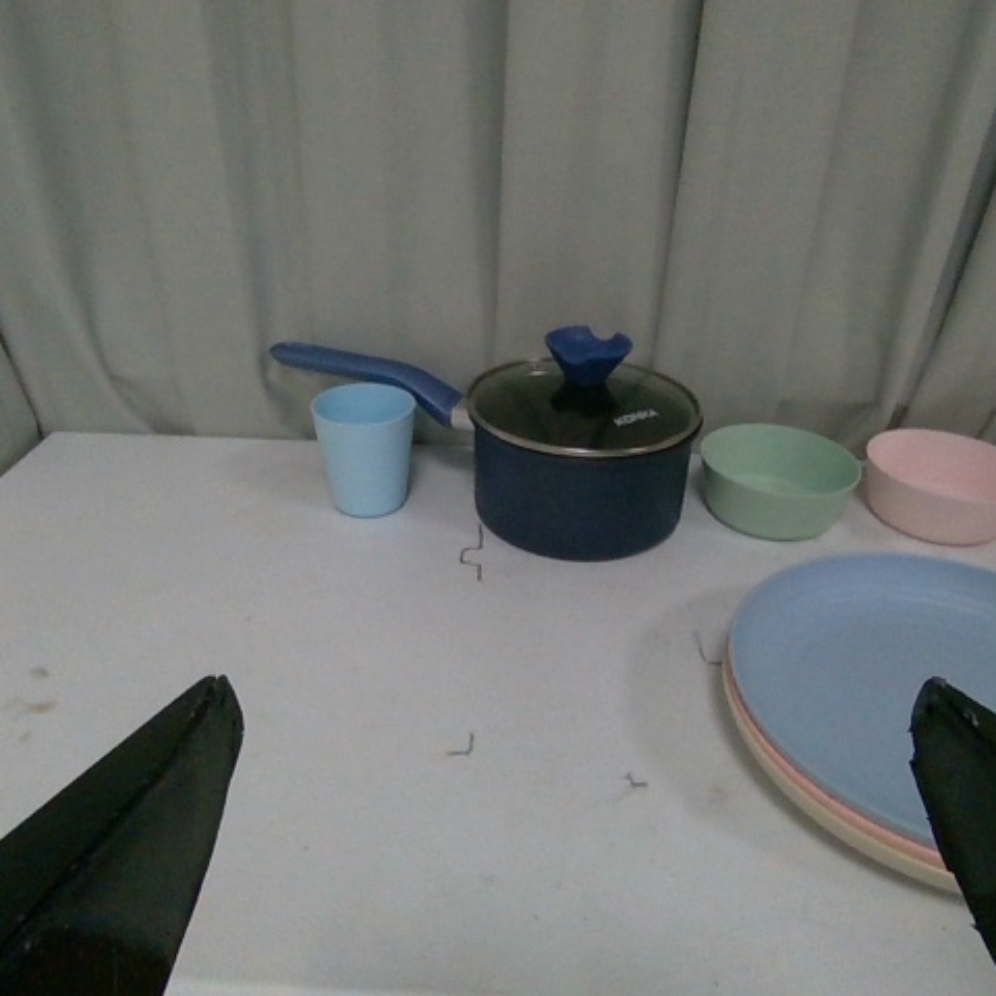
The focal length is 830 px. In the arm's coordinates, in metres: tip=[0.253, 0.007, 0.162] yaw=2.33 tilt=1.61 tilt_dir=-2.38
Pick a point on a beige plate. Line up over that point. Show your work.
Beige plate: at (858, 837)
Spot straight below the gripper: below the picture
Offset right in the picture: about 0.167 m
Offset up in the picture: about 0.176 m
Picture right, in the arm's axes = (cos(yaw), sin(yaw)) = (cos(2.33), sin(2.33)) = (-0.688, 0.725)
Picture up, in the arm's axes = (-sin(yaw), cos(yaw)) = (-0.725, -0.688)
Move = offset right * picture right + offset up * picture up = 0.167 * (-0.688, 0.725) + 0.176 * (-0.725, -0.688) = (-0.242, 0.000) m
New position = tip + move = (0.253, 0.007) + (-0.242, 0.000) = (0.011, 0.007) m
Distance to move = sqrt((-0.242)^2 + 0.000^2) = 0.242 m
Lined up to begin with (within 0.02 m)? 0.242 >= 0.02, so no
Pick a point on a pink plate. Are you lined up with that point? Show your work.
Pink plate: at (795, 775)
Spot straight below the gripper: below the picture
Offset right in the picture: about 0.143 m
Offset up in the picture: about 0.199 m
Picture right, in the arm's axes = (cos(yaw), sin(yaw)) = (cos(2.33), sin(2.33)) = (-0.688, 0.725)
Picture up, in the arm's axes = (-sin(yaw), cos(yaw)) = (-0.725, -0.688)
Move = offset right * picture right + offset up * picture up = 0.143 * (-0.688, 0.725) + 0.199 * (-0.725, -0.688) = (-0.243, -0.033) m
New position = tip + move = (0.253, 0.007) + (-0.243, -0.033) = (0.010, -0.026) m
Distance to move = sqrt((-0.243)^2 + (-0.033)^2) = 0.245 m
Lined up (within 0.02 m)? 0.245 >= 0.02, so no
